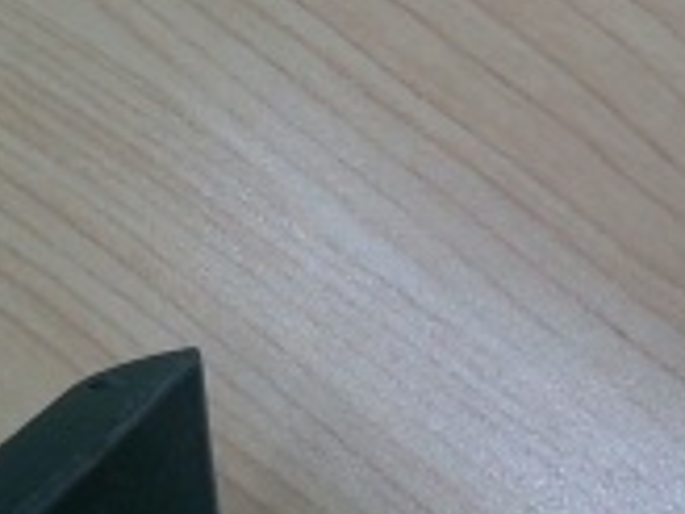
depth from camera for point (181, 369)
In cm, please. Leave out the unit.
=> 8.9
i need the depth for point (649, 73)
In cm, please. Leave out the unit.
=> 13.0
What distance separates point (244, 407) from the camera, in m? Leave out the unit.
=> 0.112
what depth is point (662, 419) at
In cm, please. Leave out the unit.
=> 10.1
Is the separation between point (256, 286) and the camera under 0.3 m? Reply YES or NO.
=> YES
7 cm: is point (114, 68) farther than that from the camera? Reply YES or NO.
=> YES
